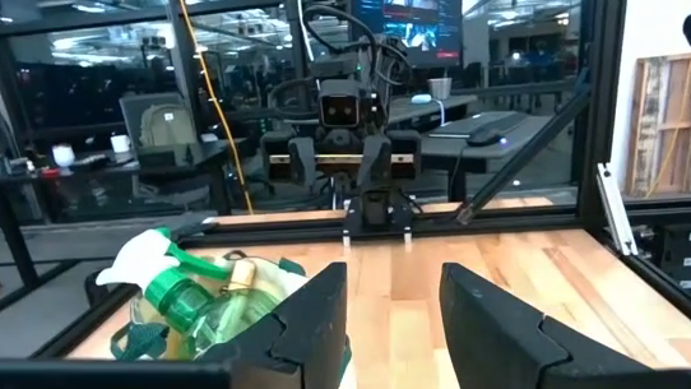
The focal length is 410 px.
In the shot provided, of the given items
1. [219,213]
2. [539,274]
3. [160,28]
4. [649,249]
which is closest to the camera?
[539,274]

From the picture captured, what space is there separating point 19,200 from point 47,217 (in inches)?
10.62

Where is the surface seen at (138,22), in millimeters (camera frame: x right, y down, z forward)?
(-1649, -1370, 3341)

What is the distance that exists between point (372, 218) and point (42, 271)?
9.995 ft

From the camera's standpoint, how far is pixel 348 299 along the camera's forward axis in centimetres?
54.6

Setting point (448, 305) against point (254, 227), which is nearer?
point (448, 305)

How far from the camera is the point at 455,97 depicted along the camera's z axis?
61.63 inches

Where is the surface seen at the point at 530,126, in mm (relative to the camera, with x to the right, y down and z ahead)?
(562, -204, 1240)

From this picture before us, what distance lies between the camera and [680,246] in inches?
26.24

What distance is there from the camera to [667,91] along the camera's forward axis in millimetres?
2862

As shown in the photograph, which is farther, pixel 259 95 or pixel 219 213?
pixel 259 95

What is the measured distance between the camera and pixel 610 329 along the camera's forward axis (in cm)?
43.1

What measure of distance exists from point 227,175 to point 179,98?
73.6 cm

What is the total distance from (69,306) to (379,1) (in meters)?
2.330

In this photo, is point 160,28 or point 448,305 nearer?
point 448,305

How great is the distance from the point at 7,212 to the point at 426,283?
2.951 m

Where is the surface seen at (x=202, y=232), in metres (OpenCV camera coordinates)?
(-0.280, 0.075, 0.809)

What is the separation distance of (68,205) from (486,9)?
151.12 inches

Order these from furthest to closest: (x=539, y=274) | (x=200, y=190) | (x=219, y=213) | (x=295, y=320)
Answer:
(x=200, y=190), (x=219, y=213), (x=539, y=274), (x=295, y=320)

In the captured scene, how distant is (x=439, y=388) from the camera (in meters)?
0.376

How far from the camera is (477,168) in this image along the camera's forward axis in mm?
1037

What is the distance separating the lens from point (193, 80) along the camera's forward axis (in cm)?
335.8

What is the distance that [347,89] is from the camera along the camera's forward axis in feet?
1.580
